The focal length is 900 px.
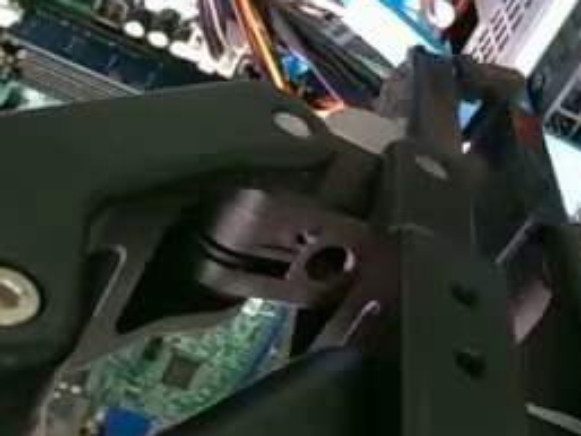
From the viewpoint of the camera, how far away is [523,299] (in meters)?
0.121

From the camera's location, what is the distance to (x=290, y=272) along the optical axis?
4.37 inches

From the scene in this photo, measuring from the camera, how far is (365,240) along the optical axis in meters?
0.111

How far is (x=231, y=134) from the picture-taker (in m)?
0.104

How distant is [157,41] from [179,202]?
0.250m

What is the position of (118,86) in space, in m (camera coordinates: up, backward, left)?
(0.047, -0.325, 0.060)

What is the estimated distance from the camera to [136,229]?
93 mm

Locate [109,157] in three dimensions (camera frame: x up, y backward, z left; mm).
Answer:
(6, -92, 18)

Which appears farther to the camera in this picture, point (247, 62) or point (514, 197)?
point (247, 62)

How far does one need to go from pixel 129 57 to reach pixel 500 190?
227mm

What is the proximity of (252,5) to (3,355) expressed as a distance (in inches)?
8.86

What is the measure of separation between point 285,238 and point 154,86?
23.2cm

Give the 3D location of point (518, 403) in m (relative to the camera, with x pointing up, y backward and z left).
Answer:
(-0.017, -0.080, -0.021)

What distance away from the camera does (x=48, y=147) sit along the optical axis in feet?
0.293

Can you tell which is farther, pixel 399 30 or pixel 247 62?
pixel 247 62

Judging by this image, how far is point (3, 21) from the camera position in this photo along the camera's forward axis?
326 mm

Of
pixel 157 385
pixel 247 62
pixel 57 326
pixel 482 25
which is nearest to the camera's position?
pixel 57 326

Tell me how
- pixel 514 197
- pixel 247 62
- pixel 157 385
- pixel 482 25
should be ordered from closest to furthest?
pixel 514 197 < pixel 482 25 < pixel 247 62 < pixel 157 385

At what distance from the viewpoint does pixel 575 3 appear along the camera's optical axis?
191 millimetres

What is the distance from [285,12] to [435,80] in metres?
0.149

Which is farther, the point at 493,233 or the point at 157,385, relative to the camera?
the point at 157,385

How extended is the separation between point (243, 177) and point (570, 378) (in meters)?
0.044

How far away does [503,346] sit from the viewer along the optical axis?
0.286ft
